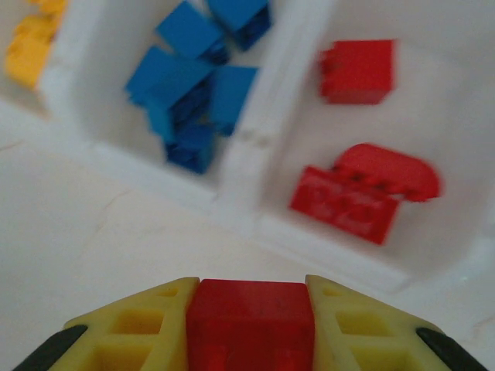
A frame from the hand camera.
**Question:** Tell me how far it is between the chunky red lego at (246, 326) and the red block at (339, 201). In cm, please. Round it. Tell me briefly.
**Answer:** I'd say 14 cm.

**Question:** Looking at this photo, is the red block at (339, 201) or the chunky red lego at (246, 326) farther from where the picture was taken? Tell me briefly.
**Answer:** Looks like the red block.

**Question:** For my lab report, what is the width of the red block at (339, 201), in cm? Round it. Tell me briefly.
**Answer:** 3 cm or so.

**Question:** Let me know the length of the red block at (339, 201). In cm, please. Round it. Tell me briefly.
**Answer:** Somewhere around 6 cm.

